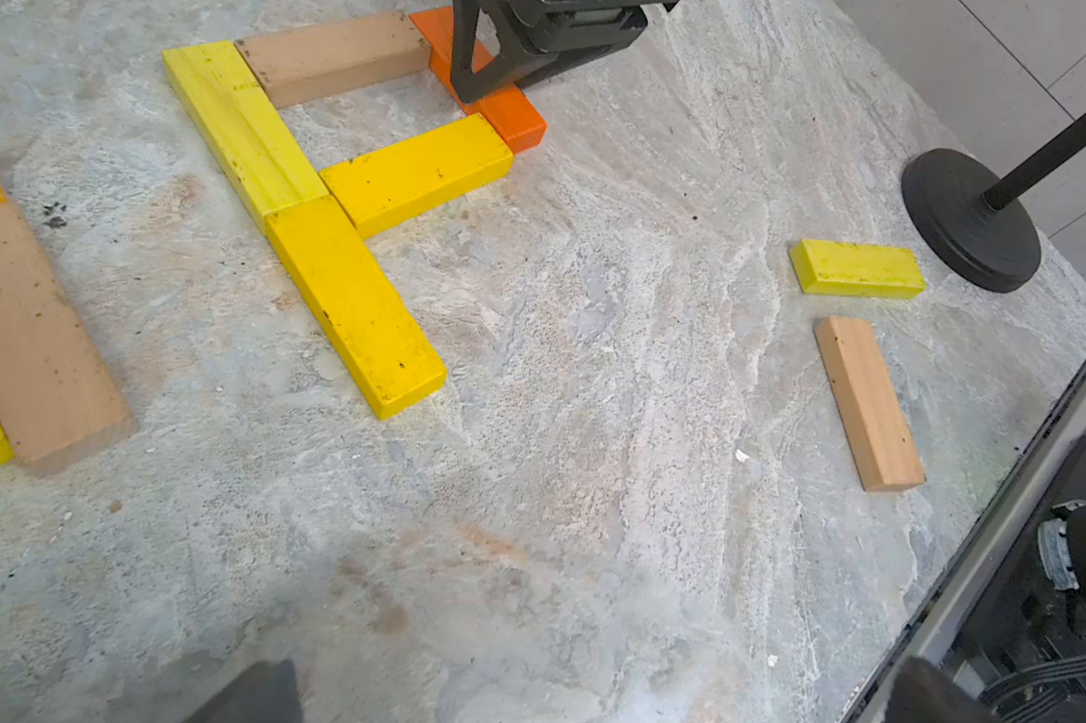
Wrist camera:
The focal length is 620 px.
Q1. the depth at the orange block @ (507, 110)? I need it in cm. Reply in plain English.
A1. The orange block @ (507, 110) lies at roughly 32.2 centimetres from the camera.

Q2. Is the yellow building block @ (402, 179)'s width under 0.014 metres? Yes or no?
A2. No.

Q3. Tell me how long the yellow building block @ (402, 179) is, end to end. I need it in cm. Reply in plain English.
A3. The estimated length of the yellow building block @ (402, 179) is 8.5 centimetres.

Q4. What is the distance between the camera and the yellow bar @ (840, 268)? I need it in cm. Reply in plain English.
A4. The distance from the camera to the yellow bar @ (840, 268) is 36.6 centimetres.

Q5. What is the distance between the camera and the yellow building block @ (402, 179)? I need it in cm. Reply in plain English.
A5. The distance between the lens and the yellow building block @ (402, 179) is 28.0 centimetres.

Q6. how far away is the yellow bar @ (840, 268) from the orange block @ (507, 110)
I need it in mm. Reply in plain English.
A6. Measured point to point, the orange block @ (507, 110) and the yellow bar @ (840, 268) are 209 millimetres apart.

